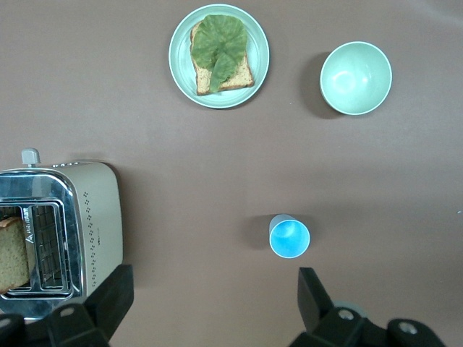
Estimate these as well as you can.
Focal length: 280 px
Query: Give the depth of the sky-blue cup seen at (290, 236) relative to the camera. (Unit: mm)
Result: 589 mm
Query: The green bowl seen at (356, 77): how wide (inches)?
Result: 5.2 in
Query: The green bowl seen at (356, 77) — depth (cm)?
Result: 56.3 cm
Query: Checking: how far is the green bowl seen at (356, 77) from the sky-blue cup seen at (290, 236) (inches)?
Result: 13.8 in
